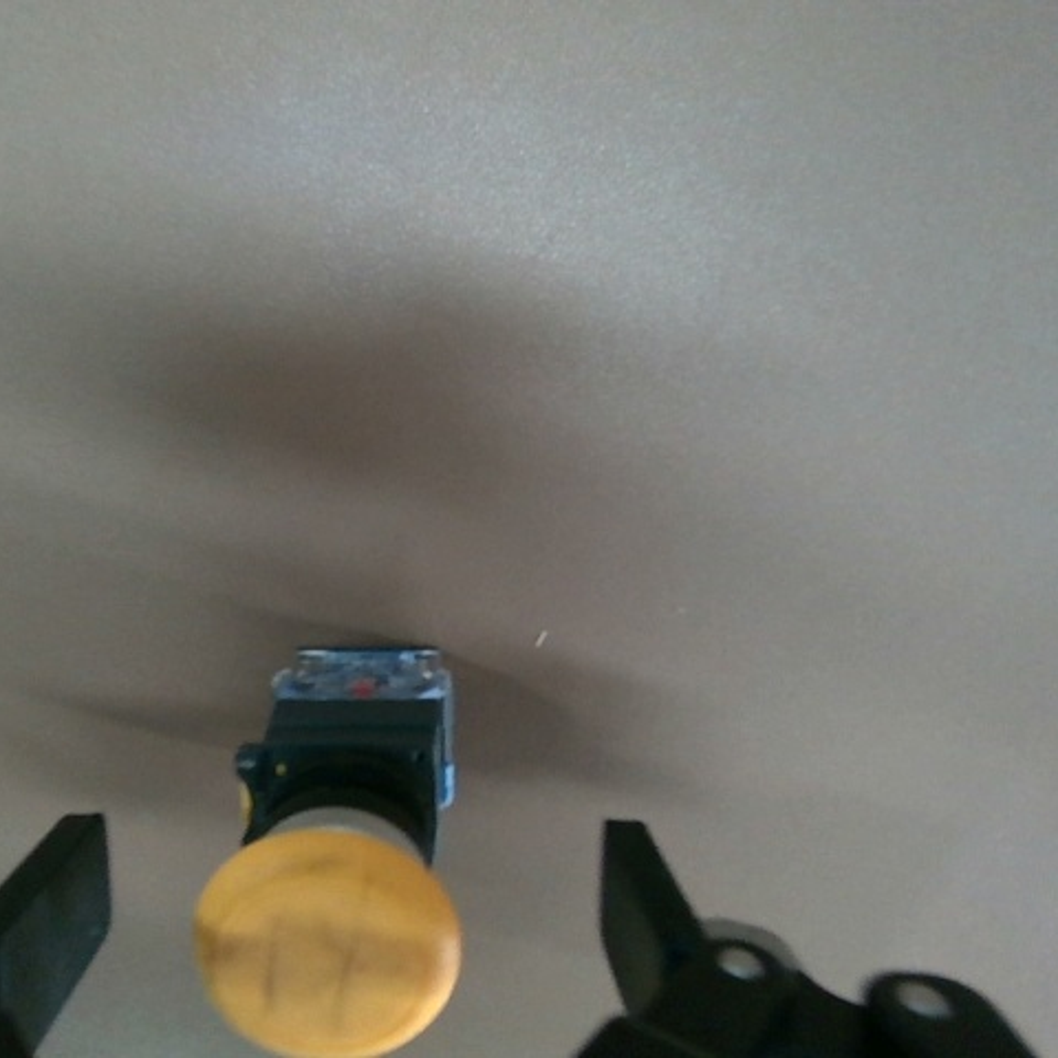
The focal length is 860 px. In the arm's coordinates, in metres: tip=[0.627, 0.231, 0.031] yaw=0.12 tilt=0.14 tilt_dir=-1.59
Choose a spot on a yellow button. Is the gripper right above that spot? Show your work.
Yellow button: pixel (329, 955)
Spot straight below the gripper: (363, 842)
Gap right in the image ≈ -0.002 m
Gap up in the image ≈ 0.011 m (measured in the arm's xy plane; from this camera angle, the point appears below the landing spot)
Image right, in the arm's axes = (cos(yaw), sin(yaw)) = (cos(0.12), sin(0.12)) = (0.993, 0.120)
Image up, in the arm's axes = (-sin(yaw), cos(yaw)) = (-0.120, 0.993)
Move = gap right · image right + gap up · image up = -0.002 · (0.993, 0.120) + 0.011 · (-0.120, 0.993) = (-0.003, 0.011) m
Target = tip + move = (0.627, 0.231) + (-0.003, 0.011) = (0.624, 0.242) m
Distance to move = √((-0.003)² + 0.011²) = 0.011 m
Lined up (within 0.02 m)? 0.011 < 0.02, so yes
